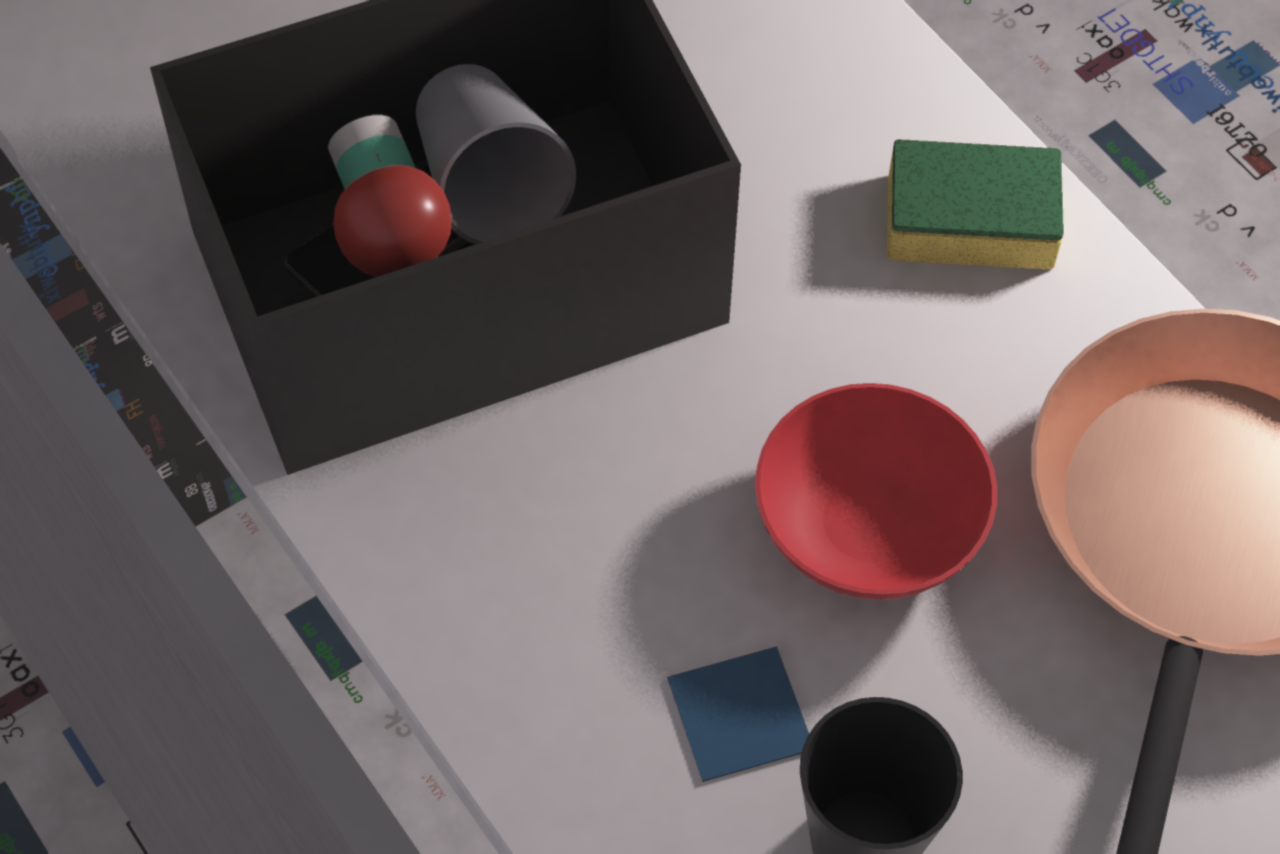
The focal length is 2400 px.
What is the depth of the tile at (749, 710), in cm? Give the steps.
True size ≈ 6.8 cm
Edge pixels: (685, 729), (795, 697)
Apparent size = √((795 − 685)² + (729 − 697)²) = 115 px
Distance from the camera = focal length × true size / apparent size = 2400 × 6.8 / 115 = 141.9 cm
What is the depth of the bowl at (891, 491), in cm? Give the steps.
True size ≈ 14.4 cm
Edge pixels: (756, 491), (996, 491)
Apparent size = 996 − 756 = 240 px
Distance from the camera = focal length × true size / apparent size = 2400 × 14.4 / 240 = 144.0 cm
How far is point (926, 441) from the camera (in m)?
1.483
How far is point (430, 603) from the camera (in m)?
1.446
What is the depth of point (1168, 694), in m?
1.364
